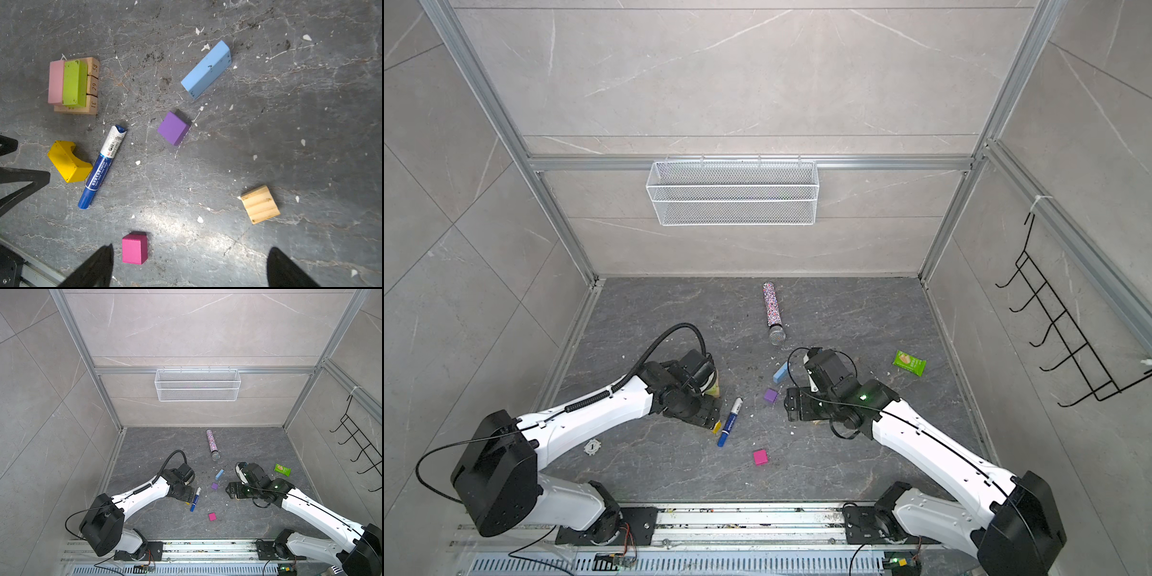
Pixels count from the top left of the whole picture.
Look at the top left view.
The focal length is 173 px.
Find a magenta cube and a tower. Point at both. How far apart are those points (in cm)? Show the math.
Magenta cube: at (134, 248), depth ≈ 22.7 cm
Tower: at (73, 85), depth ≈ 24.8 cm
Difference in the image plane ≈ 22.8 cm
Depth difference = 24.8 - 22.7 = 2.1 cm
Straight-line distance = √(difference in the image plane² + depth difference²) = √(22.8² + 2.1²) = 22.9 cm
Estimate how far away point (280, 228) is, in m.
0.189
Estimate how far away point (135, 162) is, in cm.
24.8
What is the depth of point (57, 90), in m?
0.258
